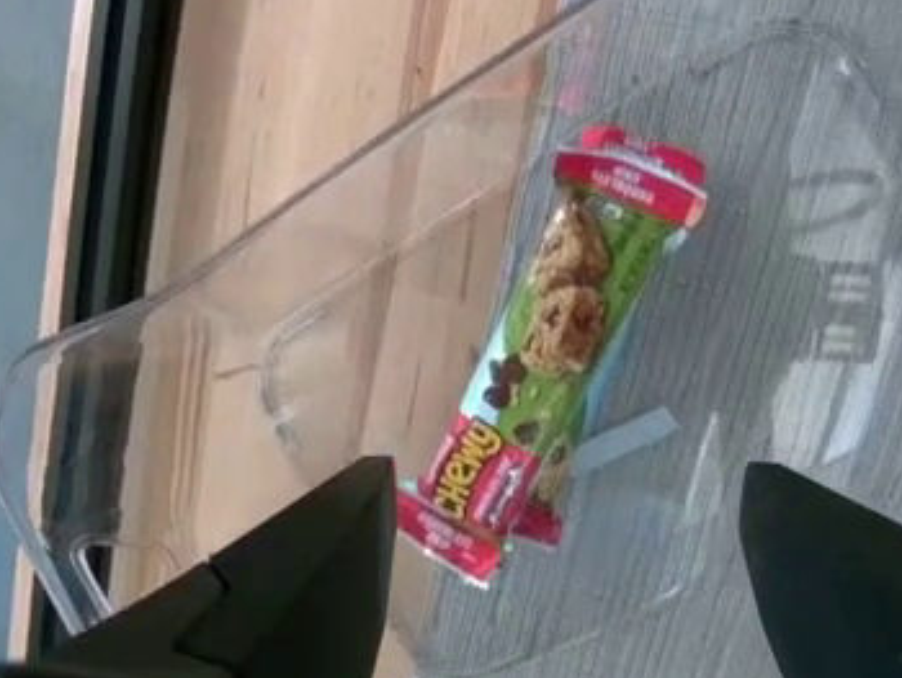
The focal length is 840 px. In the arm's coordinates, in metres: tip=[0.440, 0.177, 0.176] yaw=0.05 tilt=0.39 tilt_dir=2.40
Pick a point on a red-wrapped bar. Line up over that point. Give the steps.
Red-wrapped bar: pixel (552, 354)
Spot straight below the gripper: (682, 382)
Error right in the picture: about -0.034 m
Error up in the picture: about 0.011 m
Picture right, in the arm's axes = (cos(yaw), sin(yaw)) = (cos(0.05), sin(0.05)) = (0.999, 0.050)
Picture up, in the arm's axes = (-sin(yaw), cos(yaw)) = (-0.050, 0.999)
Move = error right * picture right + error up * picture up = -0.034 * (0.999, 0.050) + 0.011 * (-0.050, 0.999) = (-0.035, 0.009) m
Goal = tip + move = (0.440, 0.177) + (-0.035, 0.009) = (0.405, 0.186) m
Length of the move = sqrt((-0.035)^2 + 0.009^2) = 0.036 m
Lined up to begin with (within 0.02 m)? 0.036 >= 0.02, so no
